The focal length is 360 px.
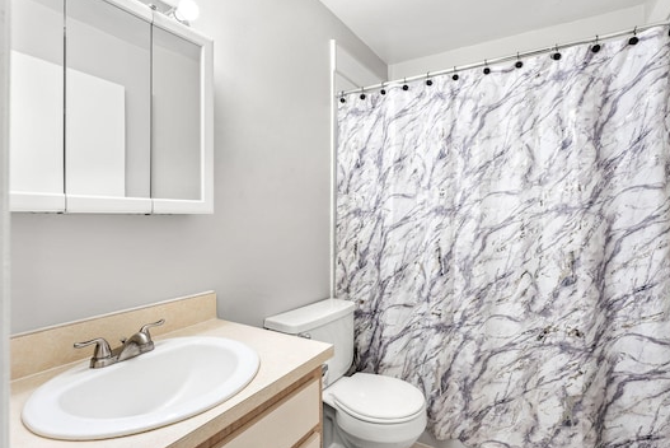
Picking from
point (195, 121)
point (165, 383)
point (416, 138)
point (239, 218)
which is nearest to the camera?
point (165, 383)

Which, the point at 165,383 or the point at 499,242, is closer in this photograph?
the point at 165,383

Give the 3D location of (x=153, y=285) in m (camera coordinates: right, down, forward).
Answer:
(-0.60, 0.21, 1.24)

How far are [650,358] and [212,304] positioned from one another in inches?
68.7

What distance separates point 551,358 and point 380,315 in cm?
86

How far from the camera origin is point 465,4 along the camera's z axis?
6.45 ft

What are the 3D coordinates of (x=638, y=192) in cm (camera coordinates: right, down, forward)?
(123, -13, 137)

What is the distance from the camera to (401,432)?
1466 mm

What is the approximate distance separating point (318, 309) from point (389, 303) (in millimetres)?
414

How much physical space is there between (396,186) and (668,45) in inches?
49.5

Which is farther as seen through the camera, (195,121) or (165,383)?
(195,121)

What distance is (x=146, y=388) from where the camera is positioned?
3.36 ft

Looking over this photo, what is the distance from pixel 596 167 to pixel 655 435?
3.70 ft

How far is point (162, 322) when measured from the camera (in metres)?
1.16

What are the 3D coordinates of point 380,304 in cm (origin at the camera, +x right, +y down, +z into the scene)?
(27, 46, 203)

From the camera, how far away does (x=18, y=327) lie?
961 millimetres

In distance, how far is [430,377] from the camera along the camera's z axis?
74.0 inches

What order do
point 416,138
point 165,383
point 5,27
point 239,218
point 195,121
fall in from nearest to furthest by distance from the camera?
point 5,27 < point 165,383 < point 195,121 < point 239,218 < point 416,138

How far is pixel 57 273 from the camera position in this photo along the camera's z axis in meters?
1.03

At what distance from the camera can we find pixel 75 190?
1014mm

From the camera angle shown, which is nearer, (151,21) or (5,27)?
(5,27)

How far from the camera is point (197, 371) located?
1098mm

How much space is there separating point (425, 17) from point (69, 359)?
7.54 ft
